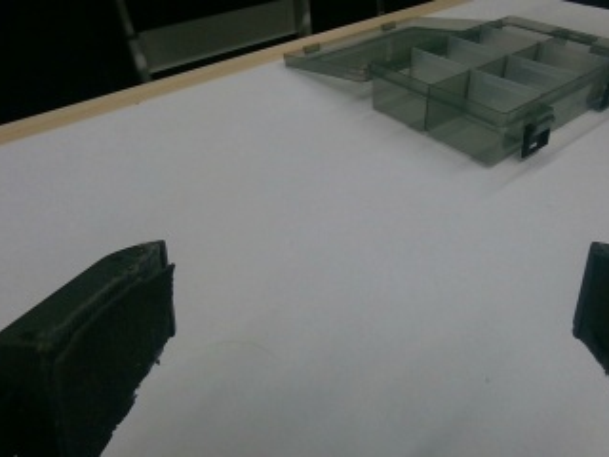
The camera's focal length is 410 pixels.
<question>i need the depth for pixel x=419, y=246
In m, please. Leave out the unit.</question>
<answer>0.23</answer>
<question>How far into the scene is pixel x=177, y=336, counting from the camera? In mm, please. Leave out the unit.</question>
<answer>205</answer>
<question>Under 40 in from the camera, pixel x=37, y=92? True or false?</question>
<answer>false</answer>
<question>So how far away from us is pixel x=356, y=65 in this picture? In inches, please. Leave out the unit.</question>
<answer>17</answer>
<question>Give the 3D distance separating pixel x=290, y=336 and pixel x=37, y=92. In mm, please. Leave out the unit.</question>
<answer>1545</answer>
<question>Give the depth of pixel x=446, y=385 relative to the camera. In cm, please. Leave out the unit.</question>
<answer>17</answer>
